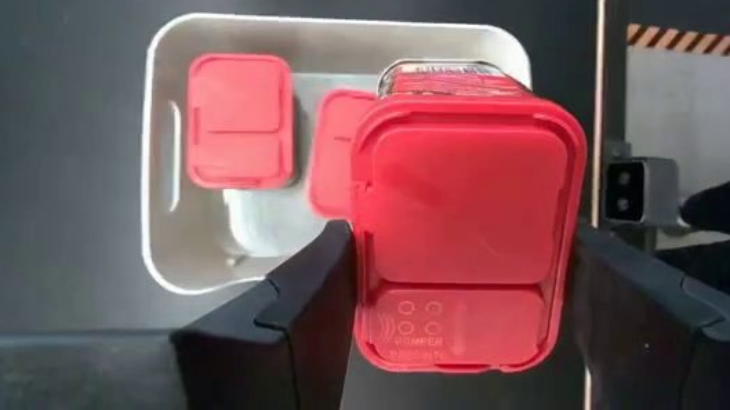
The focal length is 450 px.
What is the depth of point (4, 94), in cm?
27.3
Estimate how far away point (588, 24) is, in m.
0.344
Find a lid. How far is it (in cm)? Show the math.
Pixel: (240, 148)
Edges: (240, 54), (240, 187)
Size in the image = 187 - 54 = 133 px
Actual size ≈ 6.5 cm
Distance = focal length * actual size / size in the image = 450 * 6.5 / 133 = 22.0 cm
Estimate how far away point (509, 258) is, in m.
0.093
